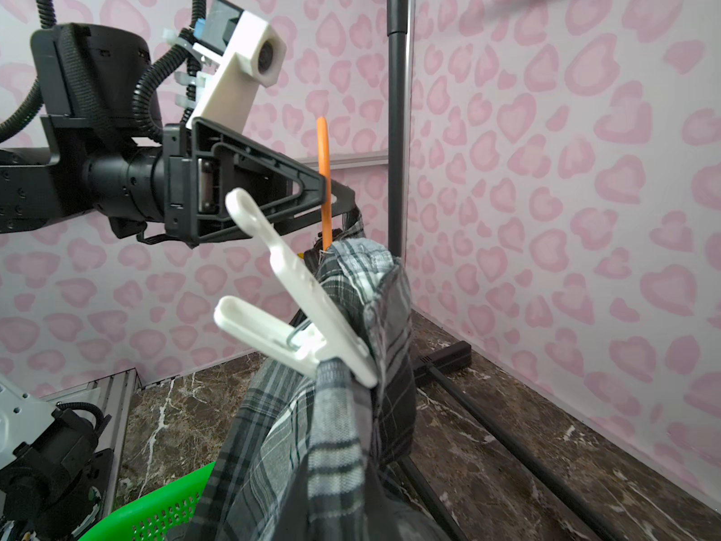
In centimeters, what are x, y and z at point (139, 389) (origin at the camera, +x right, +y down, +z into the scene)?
(-47.6, 23.9, 60.6)

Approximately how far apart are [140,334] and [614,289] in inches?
35.56

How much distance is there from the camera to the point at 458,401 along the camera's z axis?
0.555m

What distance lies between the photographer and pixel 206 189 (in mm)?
171

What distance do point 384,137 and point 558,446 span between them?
704mm

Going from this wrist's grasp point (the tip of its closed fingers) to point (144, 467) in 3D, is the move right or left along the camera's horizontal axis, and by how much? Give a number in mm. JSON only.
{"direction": "left", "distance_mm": 46}

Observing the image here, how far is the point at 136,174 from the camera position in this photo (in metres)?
0.205

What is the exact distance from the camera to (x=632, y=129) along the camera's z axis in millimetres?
455

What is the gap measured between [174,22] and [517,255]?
2.510 ft

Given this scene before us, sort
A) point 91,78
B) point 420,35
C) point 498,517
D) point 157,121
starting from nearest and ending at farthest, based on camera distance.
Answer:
point 91,78 < point 157,121 < point 498,517 < point 420,35

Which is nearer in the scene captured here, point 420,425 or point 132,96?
point 132,96

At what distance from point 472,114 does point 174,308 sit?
763mm

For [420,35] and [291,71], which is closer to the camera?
[291,71]

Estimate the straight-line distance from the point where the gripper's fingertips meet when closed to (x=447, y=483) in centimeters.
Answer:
44.0

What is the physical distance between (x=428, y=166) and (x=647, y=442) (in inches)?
24.60

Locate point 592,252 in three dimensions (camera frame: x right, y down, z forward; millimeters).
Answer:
(368, -26, 522)

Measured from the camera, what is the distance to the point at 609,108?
0.472 meters

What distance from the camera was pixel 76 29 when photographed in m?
0.178

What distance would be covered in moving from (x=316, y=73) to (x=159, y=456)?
0.756 meters

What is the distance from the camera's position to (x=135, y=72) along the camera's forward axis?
7.86 inches

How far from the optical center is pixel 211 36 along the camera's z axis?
193mm

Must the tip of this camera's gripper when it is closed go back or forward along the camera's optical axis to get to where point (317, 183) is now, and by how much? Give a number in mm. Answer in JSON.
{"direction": "forward", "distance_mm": 80}

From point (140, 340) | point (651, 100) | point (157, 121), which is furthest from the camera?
point (140, 340)

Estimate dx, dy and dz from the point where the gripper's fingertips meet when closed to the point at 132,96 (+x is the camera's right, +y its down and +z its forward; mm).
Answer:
(-154, -167, 106)

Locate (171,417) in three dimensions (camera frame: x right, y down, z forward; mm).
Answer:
(-356, 258, 536)

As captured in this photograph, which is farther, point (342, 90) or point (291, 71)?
point (342, 90)

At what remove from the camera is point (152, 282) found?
0.623 m
